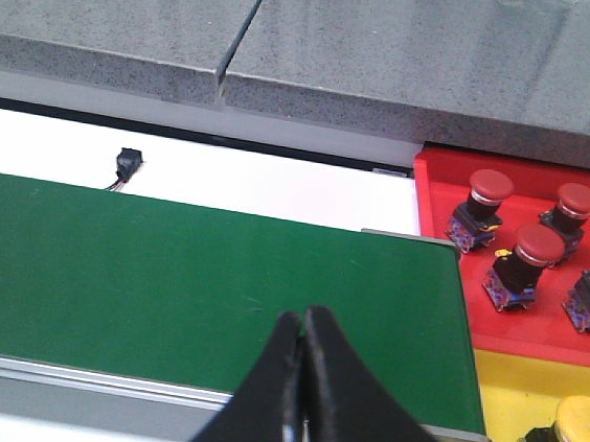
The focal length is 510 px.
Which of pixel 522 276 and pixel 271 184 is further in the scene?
pixel 271 184

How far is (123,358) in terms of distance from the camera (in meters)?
0.306

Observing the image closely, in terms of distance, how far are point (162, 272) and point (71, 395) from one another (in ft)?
0.299

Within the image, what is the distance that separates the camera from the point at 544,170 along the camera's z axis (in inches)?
21.24

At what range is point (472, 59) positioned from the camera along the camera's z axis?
602mm

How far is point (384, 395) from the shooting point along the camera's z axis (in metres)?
0.079

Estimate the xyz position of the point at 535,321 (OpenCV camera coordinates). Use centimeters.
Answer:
(20.5, 8.6, 43.8)

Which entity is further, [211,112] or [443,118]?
[211,112]

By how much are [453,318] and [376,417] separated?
29.8 centimetres

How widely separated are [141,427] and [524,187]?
448 mm

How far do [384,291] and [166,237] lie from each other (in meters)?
0.162

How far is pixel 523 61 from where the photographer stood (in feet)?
2.013

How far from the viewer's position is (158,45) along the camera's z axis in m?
0.540

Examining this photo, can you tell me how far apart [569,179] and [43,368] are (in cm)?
51.5

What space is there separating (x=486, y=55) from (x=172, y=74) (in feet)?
1.223

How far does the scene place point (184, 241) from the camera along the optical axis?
0.377 m

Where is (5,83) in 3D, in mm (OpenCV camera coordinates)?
(-326, -156, 586)

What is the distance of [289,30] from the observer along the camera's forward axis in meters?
0.606

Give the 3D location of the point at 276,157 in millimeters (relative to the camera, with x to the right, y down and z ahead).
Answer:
(-21, -73, 582)

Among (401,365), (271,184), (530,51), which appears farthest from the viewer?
(530,51)

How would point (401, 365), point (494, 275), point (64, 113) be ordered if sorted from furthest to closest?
point (64, 113) > point (494, 275) > point (401, 365)

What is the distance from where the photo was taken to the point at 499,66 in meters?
0.595

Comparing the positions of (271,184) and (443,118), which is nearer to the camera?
(443,118)
